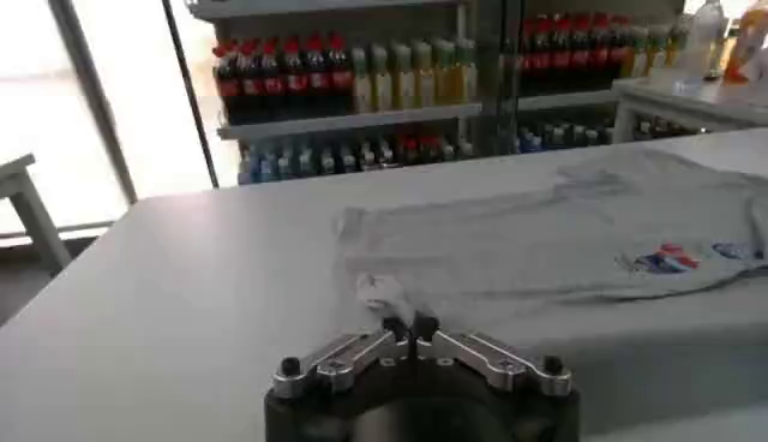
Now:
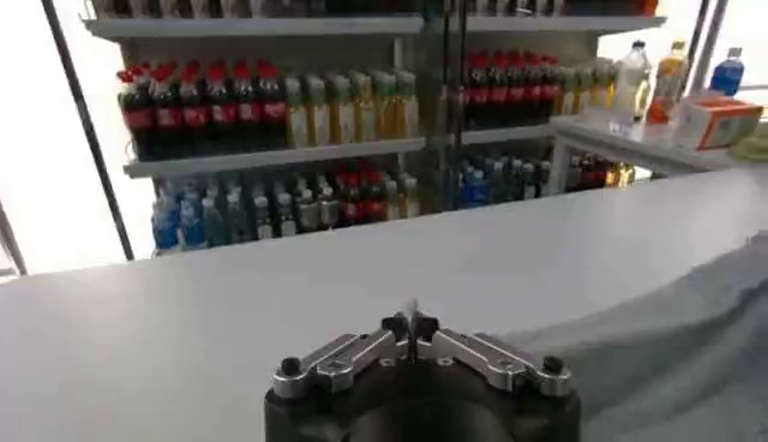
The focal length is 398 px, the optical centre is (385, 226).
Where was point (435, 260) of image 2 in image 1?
[456, 192]
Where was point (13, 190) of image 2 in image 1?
[134, 153]
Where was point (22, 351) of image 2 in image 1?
[160, 234]
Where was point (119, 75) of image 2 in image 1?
[214, 51]
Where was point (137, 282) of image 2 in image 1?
[229, 200]
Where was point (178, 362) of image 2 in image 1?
[256, 244]
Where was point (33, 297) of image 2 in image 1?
[162, 207]
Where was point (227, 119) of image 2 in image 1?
[300, 87]
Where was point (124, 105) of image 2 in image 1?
[217, 76]
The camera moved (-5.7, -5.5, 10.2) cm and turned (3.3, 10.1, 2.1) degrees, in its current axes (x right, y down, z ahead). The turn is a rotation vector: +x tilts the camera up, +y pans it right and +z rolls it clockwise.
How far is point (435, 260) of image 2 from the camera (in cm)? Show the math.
In image 1: (456, 192)
Lens distortion: small
Corrected for the turn = (456, 192) rotated by (-3.3, -10.1, -2.1) degrees = (384, 214)
Shift in x = 384 - 435 = -51 px
Pixels from centre = 384 - 385 = -1 px
Depth = (focal length · move right - pixels from centre · move ahead) / shift = (398 · (-5.7) - (-1) · 10.2) / (-51) = (-2268.6 - (-10.2)) / (-51) = -2258.4 / (-51) = 44.3 cm
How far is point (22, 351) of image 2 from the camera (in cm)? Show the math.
In image 1: (160, 234)
Lens distortion: small
Corrected for the turn = (160, 234) rotated by (-3.3, -10.1, -2.1) degrees = (56, 270)
Shift in y = 270 - 351 = -81 px
Pixels from centre = 270 - 226 = 44 px
Depth = (focal length · move down - pixels from centre · move ahead) / shift = (398 · (-5.5) - 44 · 10.2) / (-81) = (-2189 - 448.8) / (-81) = -2637.8 / (-81) = 32.6 cm
